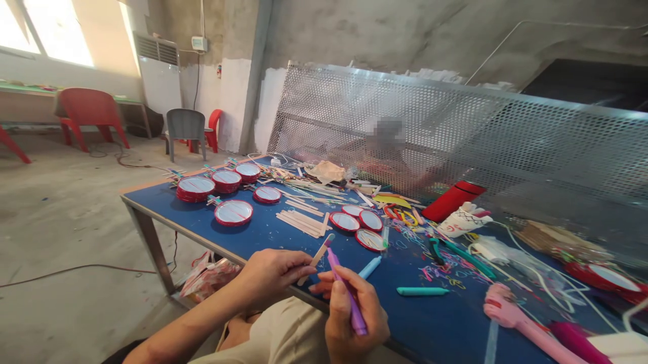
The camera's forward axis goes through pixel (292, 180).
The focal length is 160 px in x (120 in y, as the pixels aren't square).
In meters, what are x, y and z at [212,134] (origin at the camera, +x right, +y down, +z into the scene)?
(-1.199, -0.914, 2.396)

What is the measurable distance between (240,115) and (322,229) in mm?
2480

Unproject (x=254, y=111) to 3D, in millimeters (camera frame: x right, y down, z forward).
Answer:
(-566, -1378, 2410)

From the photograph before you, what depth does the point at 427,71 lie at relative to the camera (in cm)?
138.5

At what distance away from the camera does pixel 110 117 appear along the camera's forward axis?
1.641 metres

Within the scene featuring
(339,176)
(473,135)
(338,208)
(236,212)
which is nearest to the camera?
(236,212)

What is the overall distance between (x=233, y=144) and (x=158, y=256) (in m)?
2.514

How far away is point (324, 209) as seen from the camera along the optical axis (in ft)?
1.494

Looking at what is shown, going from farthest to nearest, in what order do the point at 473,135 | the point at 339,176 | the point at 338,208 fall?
1. the point at 473,135
2. the point at 339,176
3. the point at 338,208

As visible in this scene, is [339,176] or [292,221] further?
[339,176]

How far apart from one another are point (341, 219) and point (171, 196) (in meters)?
0.409

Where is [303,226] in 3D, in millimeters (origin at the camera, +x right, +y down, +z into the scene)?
(24, 139, 362)

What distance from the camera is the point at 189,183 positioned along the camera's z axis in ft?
1.163

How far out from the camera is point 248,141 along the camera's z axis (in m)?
2.633

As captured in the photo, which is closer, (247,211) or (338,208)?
(247,211)

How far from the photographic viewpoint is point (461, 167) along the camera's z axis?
123.2 centimetres

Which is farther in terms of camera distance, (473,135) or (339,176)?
(473,135)

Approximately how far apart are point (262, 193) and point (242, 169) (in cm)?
12.2

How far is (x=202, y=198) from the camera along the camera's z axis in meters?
0.357

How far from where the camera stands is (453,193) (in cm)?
49.3

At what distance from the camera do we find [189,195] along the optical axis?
0.341m

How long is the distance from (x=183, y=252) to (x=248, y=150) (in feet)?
7.006

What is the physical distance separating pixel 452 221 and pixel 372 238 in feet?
0.979
